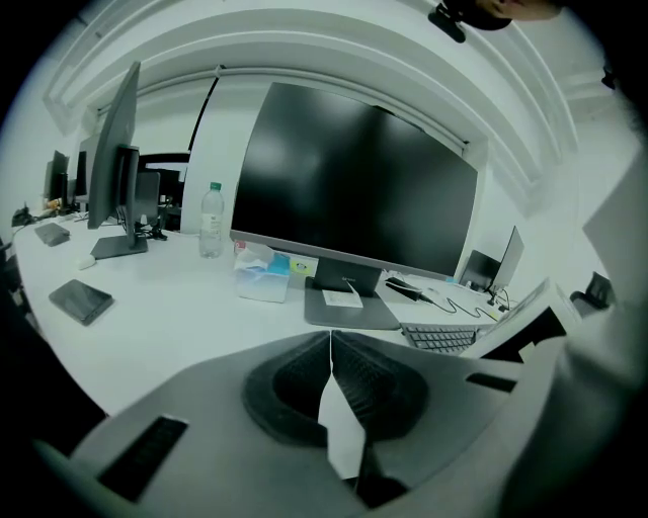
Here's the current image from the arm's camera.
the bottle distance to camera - 35.9 cm.
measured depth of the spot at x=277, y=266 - 31.3 cm.
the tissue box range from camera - 27.8 cm.
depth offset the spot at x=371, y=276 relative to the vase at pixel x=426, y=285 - No vase in this image.
